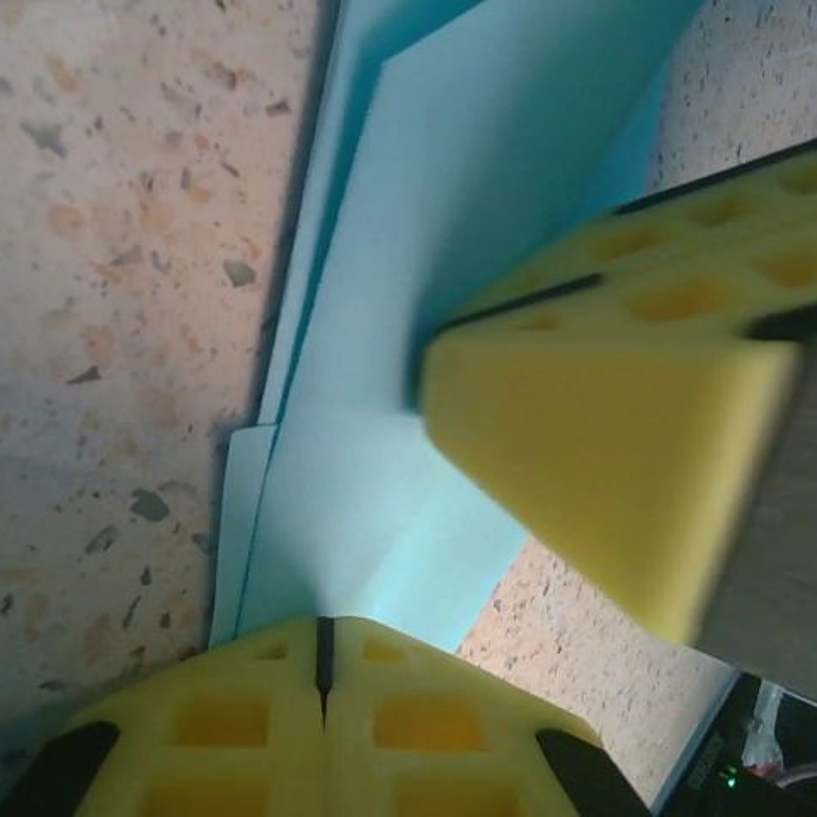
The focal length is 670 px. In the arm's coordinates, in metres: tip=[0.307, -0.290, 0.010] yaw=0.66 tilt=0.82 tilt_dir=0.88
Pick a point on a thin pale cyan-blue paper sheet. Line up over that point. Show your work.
Thin pale cyan-blue paper sheet: pixel (496, 118)
Spot straight below the gripper: (310, 641)
Error right in the picture ≈ 0.027 m
Error up in the picture ≈ 0.070 m
Picture right, in the arm's axes = (cos(yaw), sin(yaw)) = (cos(0.66), sin(0.66)) = (0.790, 0.613)
Picture up, in the arm's axes = (-sin(yaw), cos(yaw)) = (-0.613, 0.790)
Move = error right * picture right + error up * picture up = 0.027 * (0.790, 0.613) + 0.070 * (-0.613, 0.790) = (-0.022, 0.072) m
Goal = tip + move = (0.307, -0.290) + (-0.022, 0.072) = (0.285, -0.218) m
Length of the move = sqrt((-0.022)^2 + 0.072^2) = 0.075 m
Already lined up (within 0.02 m)? 0.075 >= 0.02, so no
